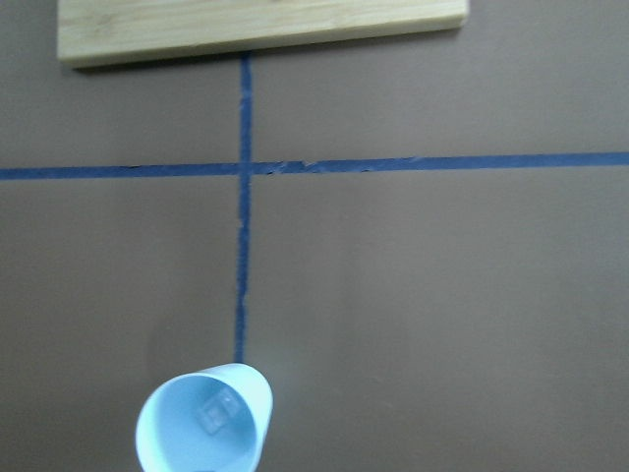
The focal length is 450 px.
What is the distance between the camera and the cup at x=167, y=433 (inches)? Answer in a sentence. From the viewpoint of this photo, the cup at x=167, y=433 is 12.1 inches away.
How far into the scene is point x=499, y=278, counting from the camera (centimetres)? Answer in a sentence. From where the picture was taken, point x=499, y=278 is about 34.2 centimetres away.
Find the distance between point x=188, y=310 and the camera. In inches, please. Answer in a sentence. The distance from the camera to point x=188, y=310 is 14.3 inches.
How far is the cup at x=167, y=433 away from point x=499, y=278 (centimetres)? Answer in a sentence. Going straight from the cup at x=167, y=433 to point x=499, y=278 covers 26.2 centimetres.
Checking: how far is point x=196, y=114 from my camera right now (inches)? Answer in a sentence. The camera is separated from point x=196, y=114 by 14.8 inches.
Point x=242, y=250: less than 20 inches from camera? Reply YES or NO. YES
